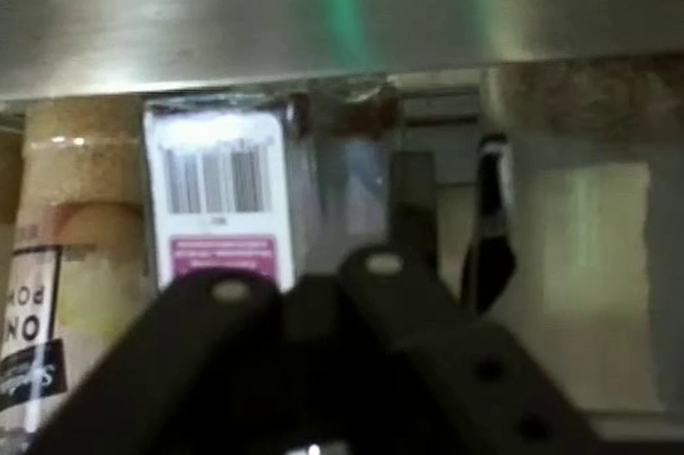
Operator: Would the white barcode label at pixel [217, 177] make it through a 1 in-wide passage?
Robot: Yes.
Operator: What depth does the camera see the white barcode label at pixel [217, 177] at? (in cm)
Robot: 18.4
